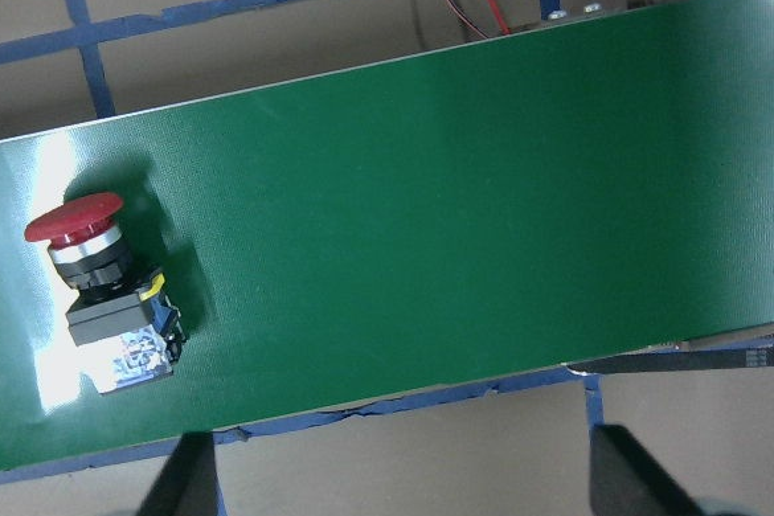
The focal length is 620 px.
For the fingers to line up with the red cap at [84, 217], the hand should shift 11.8 cm left.
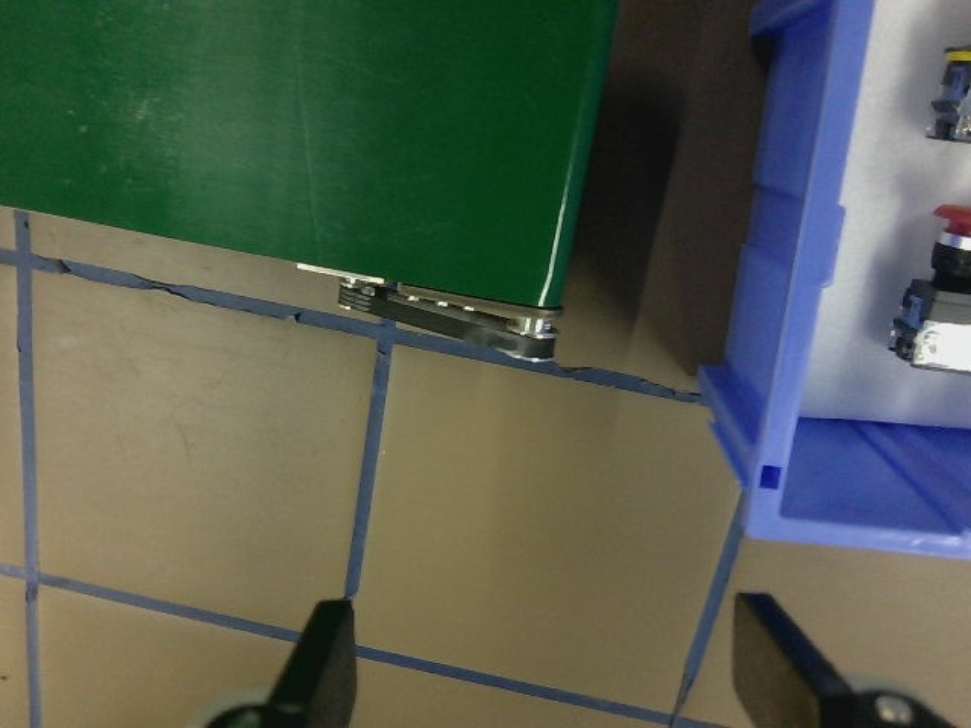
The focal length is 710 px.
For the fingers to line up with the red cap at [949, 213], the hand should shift 20.8 cm right.
